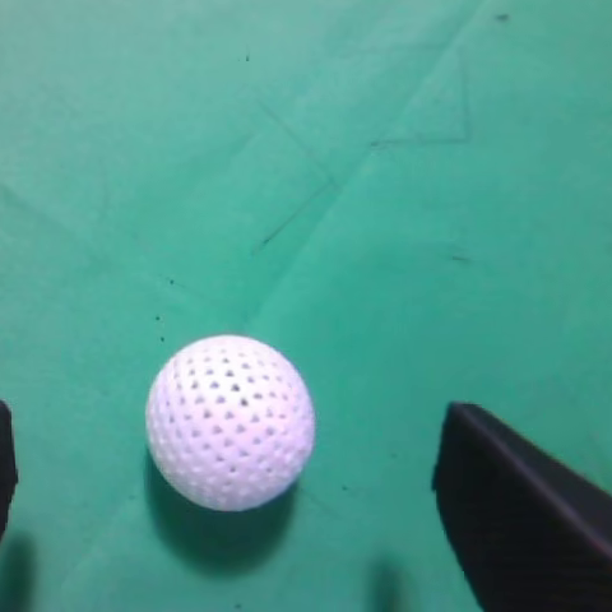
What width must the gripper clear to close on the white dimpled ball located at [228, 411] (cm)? 3.8
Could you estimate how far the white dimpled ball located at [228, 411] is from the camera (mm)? 133
